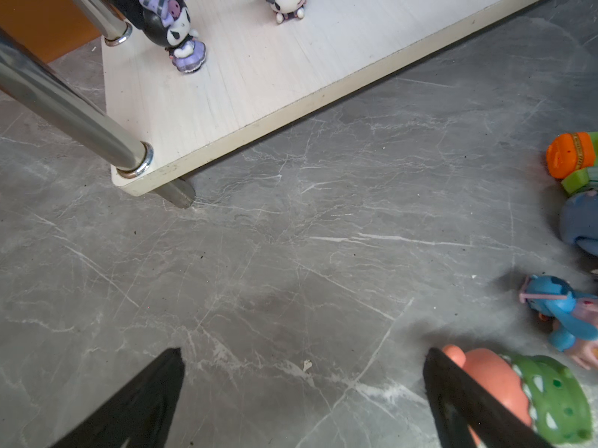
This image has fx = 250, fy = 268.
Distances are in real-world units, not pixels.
Question: How far from the spot at x=64, y=274 is the spot at x=213, y=89?
Answer: ~0.230 m

Question: Work out how far the spot at x=213, y=89 is from the camera's viewpoint.
Answer: ~0.205 m

Question: So how far is the spot at x=231, y=342 from the spot at x=101, y=219?
Answer: ~0.192 m

Question: I'd like the distance from the camera to the spot at x=527, y=78.
Answer: ~0.223 m

Question: What's the difference between how far the spot at x=64, y=274 is and how far the spot at x=61, y=404 is from the camera?
Answer: ~0.041 m

Question: What's the camera depth reading for the spot at x=463, y=209?
Answer: ~0.199 m

Question: How distant is the spot at x=463, y=209 from the spot at x=61, y=404?
Answer: ~0.364 m

Question: Give me the range from the camera to the spot at x=101, y=219.
Answer: ~0.269 m

